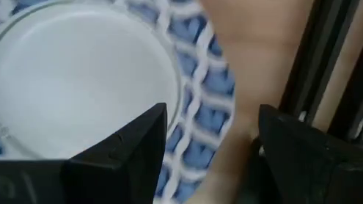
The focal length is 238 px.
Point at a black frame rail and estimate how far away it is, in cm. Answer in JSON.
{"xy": [335, 35], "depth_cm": 16.3}
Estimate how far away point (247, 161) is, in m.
0.21
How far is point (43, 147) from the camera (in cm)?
17.8
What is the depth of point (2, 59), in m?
0.15
